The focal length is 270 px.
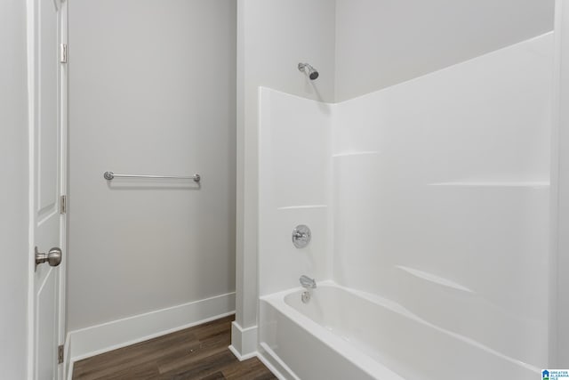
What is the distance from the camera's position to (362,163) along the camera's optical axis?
1.81 meters

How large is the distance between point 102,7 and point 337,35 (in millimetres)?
1606

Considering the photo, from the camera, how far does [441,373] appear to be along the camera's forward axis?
1297 mm

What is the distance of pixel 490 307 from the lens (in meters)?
1.20

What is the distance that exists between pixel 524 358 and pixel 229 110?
2248 mm

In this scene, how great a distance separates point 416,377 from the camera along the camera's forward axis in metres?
1.38

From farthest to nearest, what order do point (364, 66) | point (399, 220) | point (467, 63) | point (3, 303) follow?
point (364, 66)
point (399, 220)
point (467, 63)
point (3, 303)

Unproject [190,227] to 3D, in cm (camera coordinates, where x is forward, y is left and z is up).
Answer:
(203, 71, -28)

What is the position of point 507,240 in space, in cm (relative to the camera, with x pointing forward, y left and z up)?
(115, -95, -22)

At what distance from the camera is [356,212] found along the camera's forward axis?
1.86 m

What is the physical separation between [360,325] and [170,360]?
119 centimetres

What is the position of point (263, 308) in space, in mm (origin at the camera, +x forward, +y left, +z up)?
(1701, 132, -748)

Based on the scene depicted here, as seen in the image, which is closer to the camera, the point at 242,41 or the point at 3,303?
the point at 3,303

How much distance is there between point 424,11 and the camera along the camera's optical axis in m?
1.52

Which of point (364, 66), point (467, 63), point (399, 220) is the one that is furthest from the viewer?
point (364, 66)

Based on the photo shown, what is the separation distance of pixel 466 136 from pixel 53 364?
81.7 inches

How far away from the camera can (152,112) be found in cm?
187

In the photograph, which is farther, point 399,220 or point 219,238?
point 219,238

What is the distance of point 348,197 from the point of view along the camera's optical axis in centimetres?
191

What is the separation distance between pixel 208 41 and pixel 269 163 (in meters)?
1.15

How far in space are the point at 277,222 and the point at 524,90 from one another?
139 cm

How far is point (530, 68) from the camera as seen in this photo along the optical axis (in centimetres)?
110

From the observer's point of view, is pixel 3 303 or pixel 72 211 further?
pixel 72 211
